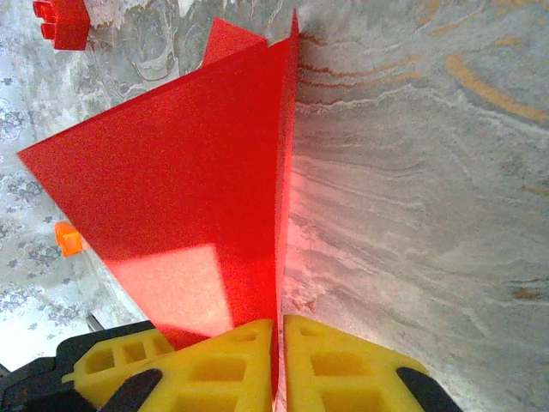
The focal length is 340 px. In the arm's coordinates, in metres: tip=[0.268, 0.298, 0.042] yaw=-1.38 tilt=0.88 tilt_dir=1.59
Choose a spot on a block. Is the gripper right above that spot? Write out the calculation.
Block: at (61, 21)
Spot straight below the gripper: (339, 298)
Gap right in the image ≈ -0.203 m
Gap up in the image ≈ 0.113 m
Image right, in the arm's axes = (cos(yaw), sin(yaw)) = (cos(-1.38), sin(-1.38)) = (0.190, -0.982)
Image up, in the arm's axes = (-sin(yaw), cos(yaw)) = (0.982, 0.190)
Move = gap right · image right + gap up · image up = -0.203 · (0.190, -0.982) + 0.113 · (0.982, 0.190) = (0.072, 0.221) m
New position = tip + move = (0.268, 0.298) + (0.072, 0.221) = (0.340, 0.519) m
Distance to move = √(0.072² + 0.221²) = 0.232 m
Lined up (within 0.02 m)? 0.232 ≥ 0.02, so no
